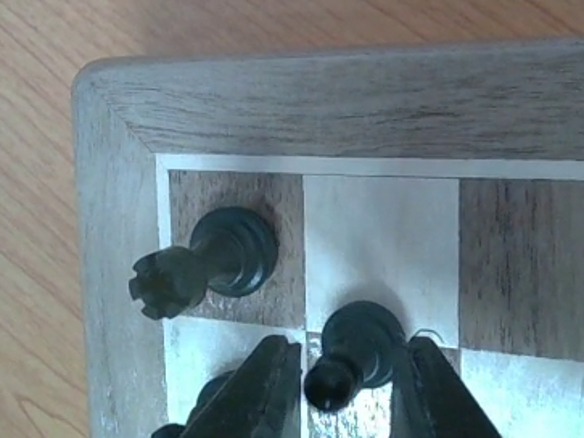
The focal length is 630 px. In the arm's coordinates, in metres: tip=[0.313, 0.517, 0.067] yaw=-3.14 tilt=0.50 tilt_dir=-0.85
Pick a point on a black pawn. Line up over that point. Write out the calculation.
Black pawn: pixel (364, 335)
Where the gripper would land: (352, 372)
Offset right in the image ≈ -0.003 m
Offset up in the image ≈ 0.000 m
Image right, in the arm's axes = (cos(yaw), sin(yaw)) = (cos(-3.14), sin(-3.14)) = (-1.000, -0.002)
Image up, in the arm's axes = (-sin(yaw), cos(yaw)) = (0.002, -1.000)
Move = offset right × image right + offset up × image up = -0.003 × (-1.000, -0.002) + 0.000 × (0.002, -1.000) = (0.003, 0.000) m
Target = tip + move = (0.313, 0.517) + (0.003, 0.000) = (0.316, 0.517) m
Length of the move = √(0.003² + 0.000²) = 0.003 m
Lined up already (within 0.02 m)? 0.003 < 0.02, so yes
